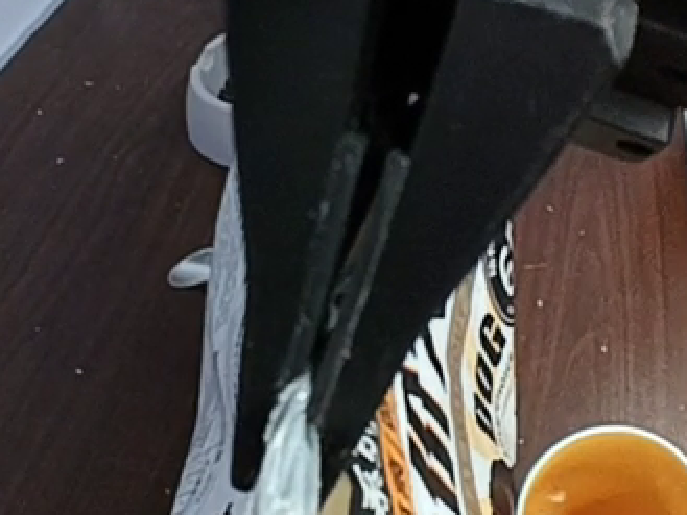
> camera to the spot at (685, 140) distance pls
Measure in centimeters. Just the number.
56.8
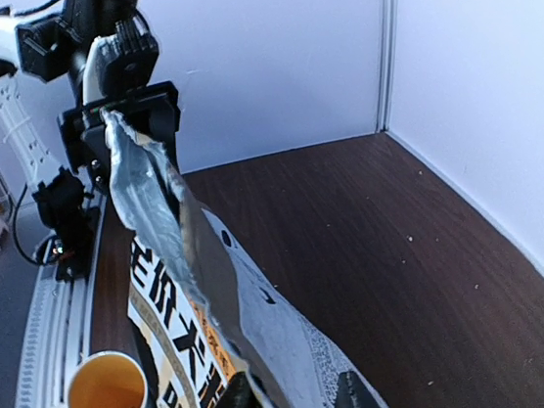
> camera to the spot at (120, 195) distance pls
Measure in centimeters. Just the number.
16.2
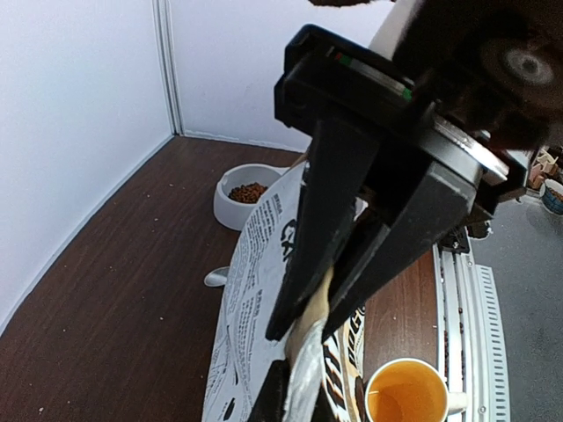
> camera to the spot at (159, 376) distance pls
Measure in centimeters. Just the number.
33.8
